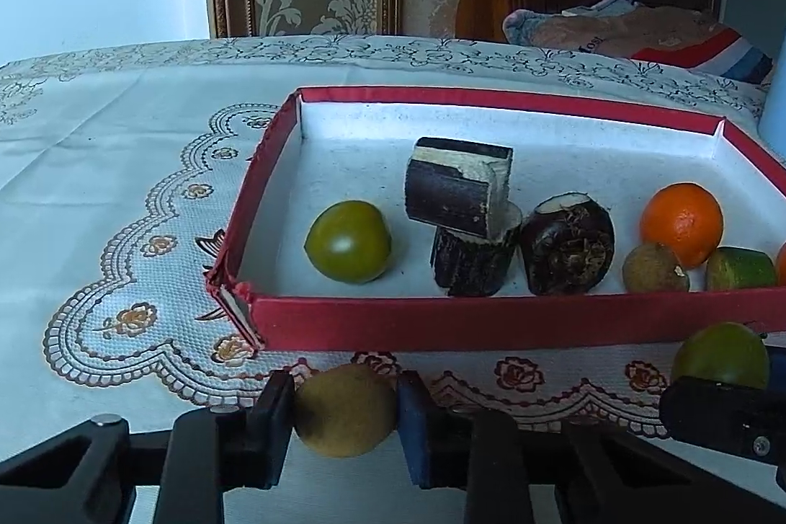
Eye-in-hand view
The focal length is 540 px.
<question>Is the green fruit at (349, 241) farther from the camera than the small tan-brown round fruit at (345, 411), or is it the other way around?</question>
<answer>green fruit</answer>
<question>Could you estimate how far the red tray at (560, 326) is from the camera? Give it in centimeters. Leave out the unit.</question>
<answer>18.0</answer>
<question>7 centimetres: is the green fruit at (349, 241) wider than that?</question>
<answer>no</answer>
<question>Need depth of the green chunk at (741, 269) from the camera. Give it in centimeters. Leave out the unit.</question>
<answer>18.3</answer>
